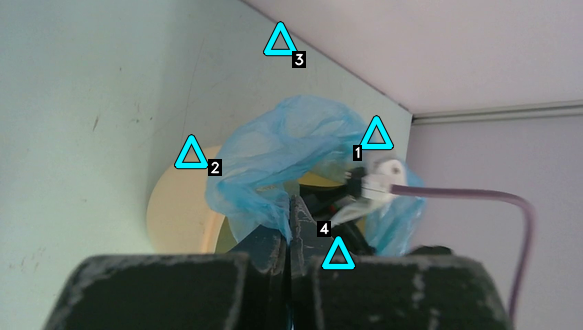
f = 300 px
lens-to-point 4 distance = 3.1 inches
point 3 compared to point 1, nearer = Point 3
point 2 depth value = 18.2 inches
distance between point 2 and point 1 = 20.1 inches
